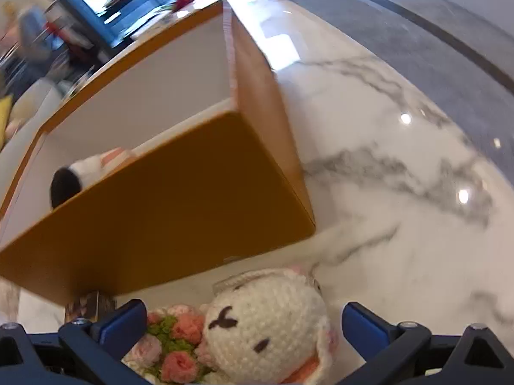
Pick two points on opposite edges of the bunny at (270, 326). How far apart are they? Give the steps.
True size ≈ 6.3 cm
Opposite edges: (203, 327), (330, 326)
Size in the image = √((330 − 203)² + (327 − 326)²) = 127 px
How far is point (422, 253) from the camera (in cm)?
17.9
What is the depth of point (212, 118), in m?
0.14
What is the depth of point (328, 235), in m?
0.22
